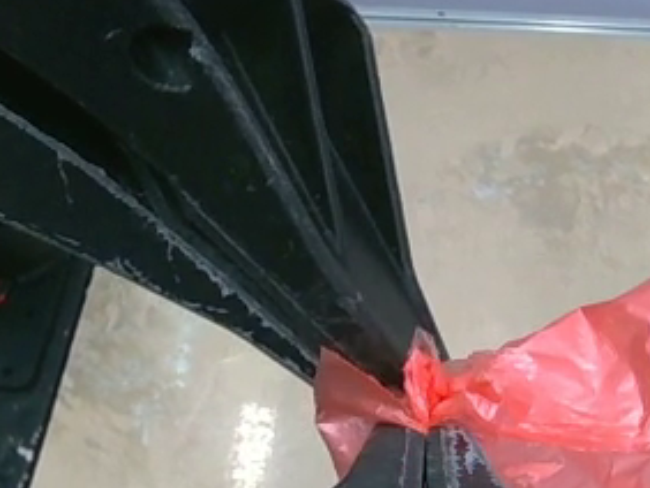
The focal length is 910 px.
What is the distance between the camera and the spot at pixel 333,355? Give it in metres. Number only. 0.144
whether the spot at pixel 464,323 is farther from the viewer than the spot at pixel 519,390
Write 1 for yes and 0 for no. 1
How far away from the viewer does the spot at pixel 501,258 sit? Give it in metres. Number only. 0.593
